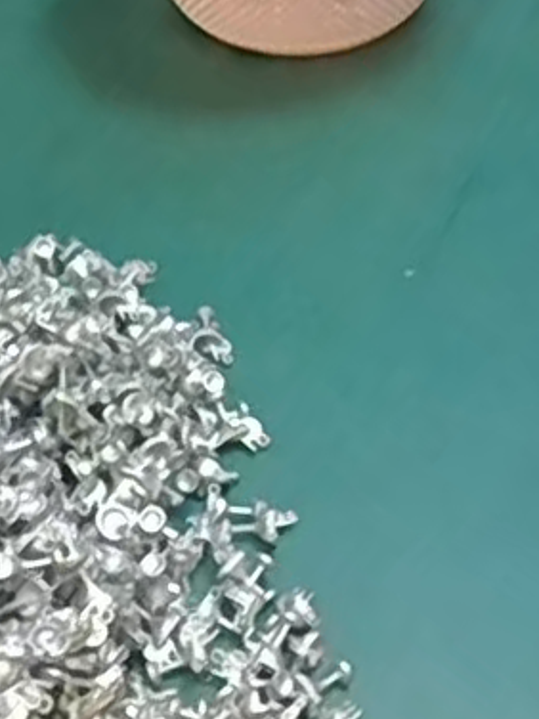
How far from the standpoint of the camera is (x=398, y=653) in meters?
0.278

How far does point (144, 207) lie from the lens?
383 mm

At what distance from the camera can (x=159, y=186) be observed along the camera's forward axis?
390 millimetres

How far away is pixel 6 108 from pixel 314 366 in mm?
168

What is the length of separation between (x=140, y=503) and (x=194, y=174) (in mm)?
152

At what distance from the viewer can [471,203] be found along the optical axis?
382mm

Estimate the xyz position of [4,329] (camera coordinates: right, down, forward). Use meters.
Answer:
(-0.067, -0.008, 0.284)

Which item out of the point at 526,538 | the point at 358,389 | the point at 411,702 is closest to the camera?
the point at 411,702

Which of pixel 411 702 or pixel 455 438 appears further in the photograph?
pixel 455 438

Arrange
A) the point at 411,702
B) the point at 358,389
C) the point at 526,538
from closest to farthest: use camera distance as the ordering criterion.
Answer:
1. the point at 411,702
2. the point at 526,538
3. the point at 358,389

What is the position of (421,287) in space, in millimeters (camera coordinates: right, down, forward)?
(47, -22, 360)

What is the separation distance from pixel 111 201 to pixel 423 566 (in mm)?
168

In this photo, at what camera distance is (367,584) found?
0.290 metres

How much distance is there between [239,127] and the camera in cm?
41.3

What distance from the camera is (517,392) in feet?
1.083

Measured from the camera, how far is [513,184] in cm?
38.5

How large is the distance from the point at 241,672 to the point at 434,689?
4.7cm

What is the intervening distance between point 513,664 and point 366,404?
0.278 ft

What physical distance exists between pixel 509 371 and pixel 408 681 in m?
0.102

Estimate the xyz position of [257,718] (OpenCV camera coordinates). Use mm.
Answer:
(-3, 80, 253)

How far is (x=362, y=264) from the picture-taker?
36.9cm

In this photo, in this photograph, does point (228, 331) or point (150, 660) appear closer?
point (150, 660)

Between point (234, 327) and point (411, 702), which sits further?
point (234, 327)
